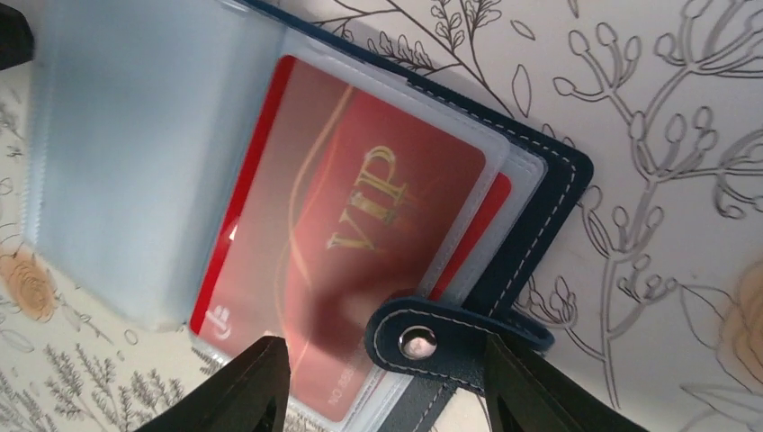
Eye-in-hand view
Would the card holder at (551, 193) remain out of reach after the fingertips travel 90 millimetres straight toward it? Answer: no
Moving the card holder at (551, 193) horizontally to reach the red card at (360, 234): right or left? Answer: left
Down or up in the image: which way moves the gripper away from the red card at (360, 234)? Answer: down
